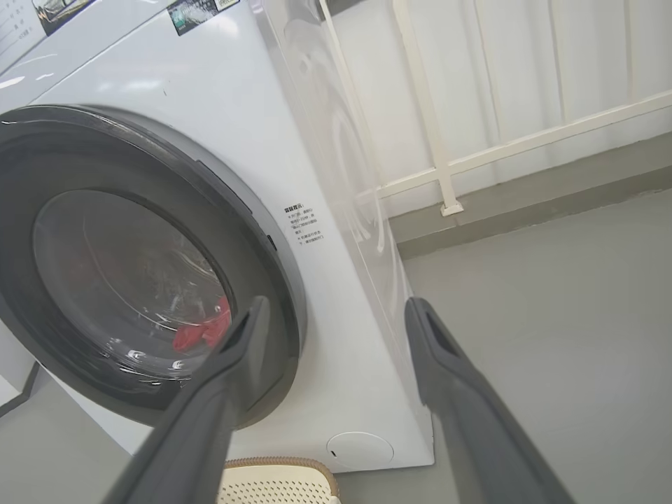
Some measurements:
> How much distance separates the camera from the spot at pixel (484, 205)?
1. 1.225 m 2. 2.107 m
1
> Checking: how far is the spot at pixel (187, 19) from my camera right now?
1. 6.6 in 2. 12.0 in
2
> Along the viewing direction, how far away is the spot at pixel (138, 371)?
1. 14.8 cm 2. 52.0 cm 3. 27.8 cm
2
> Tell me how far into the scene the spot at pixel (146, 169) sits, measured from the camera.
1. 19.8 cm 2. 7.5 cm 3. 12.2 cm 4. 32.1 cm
4
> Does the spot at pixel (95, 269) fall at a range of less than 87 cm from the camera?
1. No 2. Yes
2
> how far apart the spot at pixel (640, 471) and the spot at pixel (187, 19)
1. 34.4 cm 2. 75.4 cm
2
